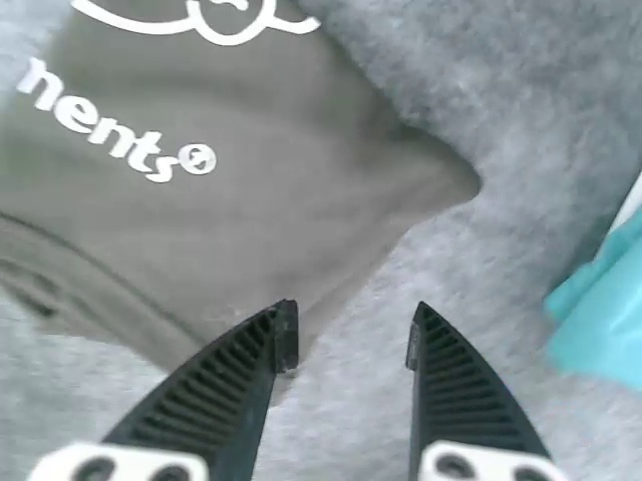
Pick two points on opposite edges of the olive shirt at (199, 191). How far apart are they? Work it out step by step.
Actual size ~ 16.9 cm
Opposite edges: (48, 46), (331, 317)
Apparent size = sqrt((331 - 48)**2 + (317 - 46)**2) = 392 px
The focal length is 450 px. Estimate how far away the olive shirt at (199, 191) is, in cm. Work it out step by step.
Distance = focal length * actual size / apparent size = 450 * 16.9 / 392 = 19.4 cm
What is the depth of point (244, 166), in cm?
19.8
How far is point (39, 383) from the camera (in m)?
0.25
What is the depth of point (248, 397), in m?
0.10
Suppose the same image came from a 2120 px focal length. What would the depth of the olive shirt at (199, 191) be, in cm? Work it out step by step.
Distance = focal length * actual size / apparent size = 2120 * 16.9 / 392 = 91.4 cm
